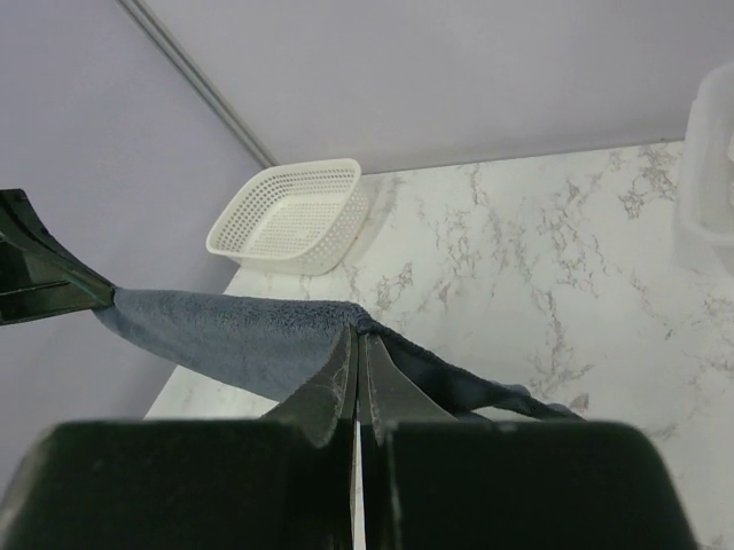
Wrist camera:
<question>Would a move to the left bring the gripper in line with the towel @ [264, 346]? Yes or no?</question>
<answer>yes</answer>
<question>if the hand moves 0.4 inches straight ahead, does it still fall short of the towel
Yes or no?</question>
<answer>yes</answer>
